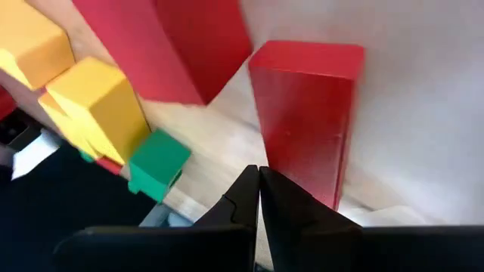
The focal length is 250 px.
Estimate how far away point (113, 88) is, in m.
0.13
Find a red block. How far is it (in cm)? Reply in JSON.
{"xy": [307, 113], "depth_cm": 7.4}
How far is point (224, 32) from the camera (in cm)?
7.1
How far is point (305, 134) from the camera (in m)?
0.08
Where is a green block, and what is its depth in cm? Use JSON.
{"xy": [157, 163], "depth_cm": 16.4}
